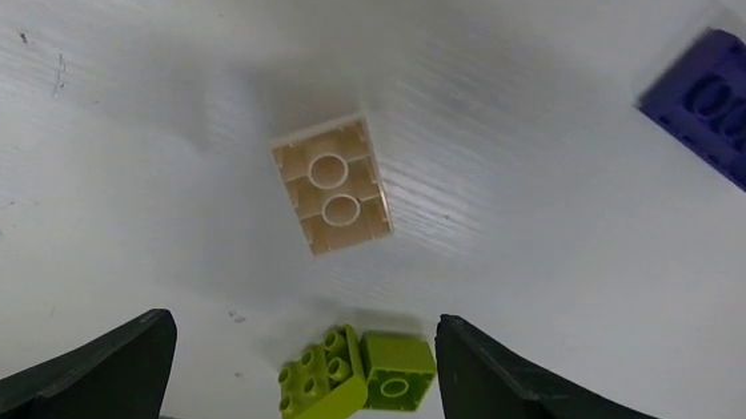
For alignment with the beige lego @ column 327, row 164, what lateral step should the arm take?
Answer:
Right 8 mm.
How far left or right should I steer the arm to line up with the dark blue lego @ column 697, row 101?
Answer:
Right 133 mm.
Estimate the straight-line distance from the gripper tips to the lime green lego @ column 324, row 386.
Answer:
~89 mm.
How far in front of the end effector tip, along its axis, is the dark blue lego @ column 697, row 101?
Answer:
~73 mm.
